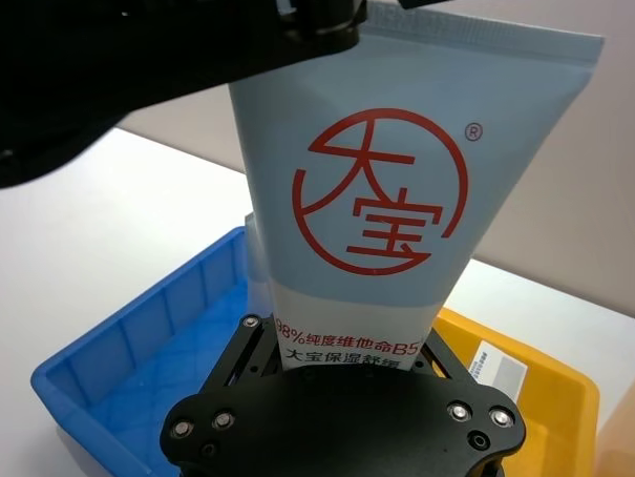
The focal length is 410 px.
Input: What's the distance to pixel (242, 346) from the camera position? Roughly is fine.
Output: About 14 cm
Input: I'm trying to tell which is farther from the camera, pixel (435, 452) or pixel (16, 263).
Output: Pixel (16, 263)
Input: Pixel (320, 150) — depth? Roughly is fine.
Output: About 8 cm
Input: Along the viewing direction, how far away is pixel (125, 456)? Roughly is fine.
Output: About 26 cm
